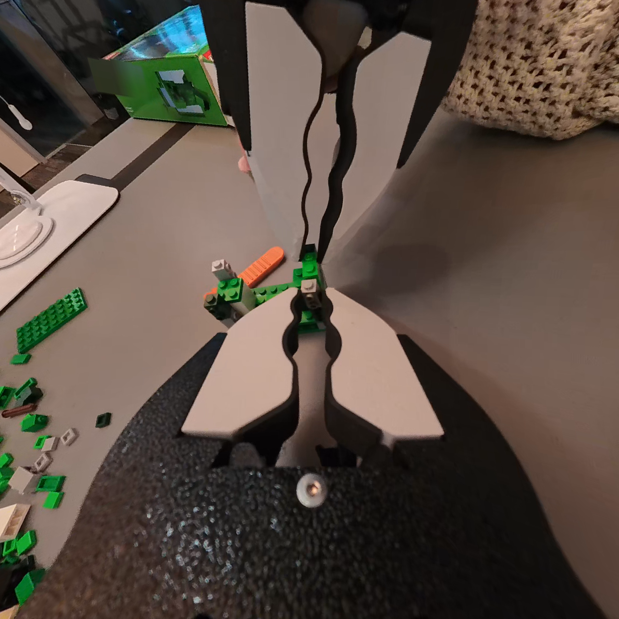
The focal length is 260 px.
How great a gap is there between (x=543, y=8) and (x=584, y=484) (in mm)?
245

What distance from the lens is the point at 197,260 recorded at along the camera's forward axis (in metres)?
0.238

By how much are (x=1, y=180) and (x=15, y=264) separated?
0.122 meters

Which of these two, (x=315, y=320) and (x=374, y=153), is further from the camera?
(x=315, y=320)

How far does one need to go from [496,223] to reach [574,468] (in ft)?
0.486

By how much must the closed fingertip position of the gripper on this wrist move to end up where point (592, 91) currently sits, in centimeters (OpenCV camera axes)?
(19.3, -14.0, 3.3)

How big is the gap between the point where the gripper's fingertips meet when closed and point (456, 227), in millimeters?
126

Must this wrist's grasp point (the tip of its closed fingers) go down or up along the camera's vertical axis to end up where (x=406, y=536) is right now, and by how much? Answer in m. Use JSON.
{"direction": "down", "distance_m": 0.047}

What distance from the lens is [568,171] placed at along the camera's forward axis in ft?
0.621

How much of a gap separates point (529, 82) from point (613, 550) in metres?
0.255

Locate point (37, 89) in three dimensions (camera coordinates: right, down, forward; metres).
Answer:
(-2.708, -2.188, 2.586)

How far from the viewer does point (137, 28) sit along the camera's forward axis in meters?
2.349

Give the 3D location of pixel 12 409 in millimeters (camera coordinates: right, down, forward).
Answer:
(-222, 75, 194)

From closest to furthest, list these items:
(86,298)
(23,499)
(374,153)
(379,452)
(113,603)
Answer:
(113,603), (379,452), (374,153), (23,499), (86,298)

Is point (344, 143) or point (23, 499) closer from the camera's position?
point (344, 143)

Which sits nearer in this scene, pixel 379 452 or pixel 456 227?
pixel 379 452

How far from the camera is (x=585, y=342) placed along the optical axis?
0.134 metres

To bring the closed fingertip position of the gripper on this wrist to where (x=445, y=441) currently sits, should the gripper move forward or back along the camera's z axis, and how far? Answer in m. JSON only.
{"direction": "back", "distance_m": 0.082}

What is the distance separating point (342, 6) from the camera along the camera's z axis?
96 millimetres

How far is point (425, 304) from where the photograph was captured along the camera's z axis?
166mm

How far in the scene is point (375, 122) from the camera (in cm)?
10.3

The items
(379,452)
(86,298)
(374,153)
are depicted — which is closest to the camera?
(379,452)

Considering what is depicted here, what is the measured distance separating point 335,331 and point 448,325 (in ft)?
0.307

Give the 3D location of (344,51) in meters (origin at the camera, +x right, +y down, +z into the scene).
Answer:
(0.015, -0.109, 0.110)

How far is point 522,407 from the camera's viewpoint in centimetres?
12.7

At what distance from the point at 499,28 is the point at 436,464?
247 mm

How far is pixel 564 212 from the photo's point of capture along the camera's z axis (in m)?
0.174
